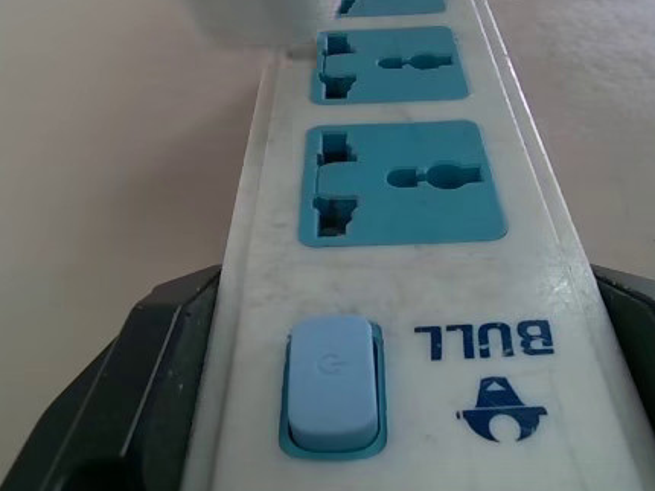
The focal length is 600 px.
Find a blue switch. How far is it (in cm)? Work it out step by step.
Pixel: (332, 385)
Endpoints: (332, 316), (332, 452)
Span in the image = 452 - 316 = 136 px
True span ≈ 1.7 cm
Distance from the camera = focal length × true span / span in the image = 600 × 1.7 / 136 = 7.5 cm
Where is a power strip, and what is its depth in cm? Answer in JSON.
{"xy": [479, 444], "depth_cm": 6.9}
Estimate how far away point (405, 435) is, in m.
0.070
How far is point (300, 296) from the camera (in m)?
0.084
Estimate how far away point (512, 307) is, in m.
0.082
